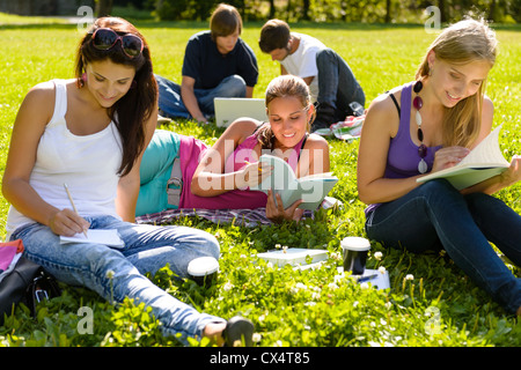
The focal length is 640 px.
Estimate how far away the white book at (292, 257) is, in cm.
311.3
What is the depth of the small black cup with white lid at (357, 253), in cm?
281.8
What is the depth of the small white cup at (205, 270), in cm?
278.5
